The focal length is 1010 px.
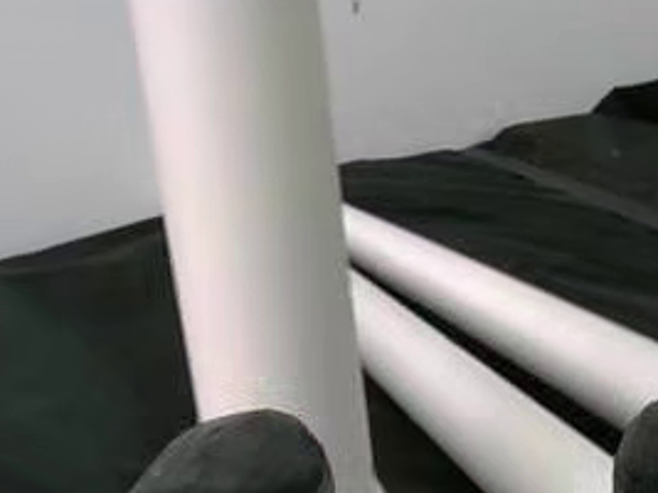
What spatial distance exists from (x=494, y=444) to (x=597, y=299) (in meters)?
0.146

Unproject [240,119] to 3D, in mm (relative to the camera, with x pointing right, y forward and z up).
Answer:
(-17, 200, 24)

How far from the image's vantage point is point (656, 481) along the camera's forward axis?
88 mm

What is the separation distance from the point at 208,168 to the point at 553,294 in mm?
271

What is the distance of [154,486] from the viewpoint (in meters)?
0.083

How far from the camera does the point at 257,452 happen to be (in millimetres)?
90

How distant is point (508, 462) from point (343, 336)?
9.7cm

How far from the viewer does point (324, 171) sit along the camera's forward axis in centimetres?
21.4

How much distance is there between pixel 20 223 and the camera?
0.615 meters

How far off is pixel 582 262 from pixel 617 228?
0.053 meters

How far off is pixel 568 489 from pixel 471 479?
63 millimetres

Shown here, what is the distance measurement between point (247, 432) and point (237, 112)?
11.3 cm

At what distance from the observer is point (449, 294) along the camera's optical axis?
43.5cm

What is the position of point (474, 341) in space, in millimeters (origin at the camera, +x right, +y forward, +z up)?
(62, 425, -41)

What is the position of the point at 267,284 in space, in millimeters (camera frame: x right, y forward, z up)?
(-13, 212, -8)

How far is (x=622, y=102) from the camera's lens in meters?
0.729

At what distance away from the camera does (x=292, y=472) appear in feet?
0.291

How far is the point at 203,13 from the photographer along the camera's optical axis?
7.58 inches
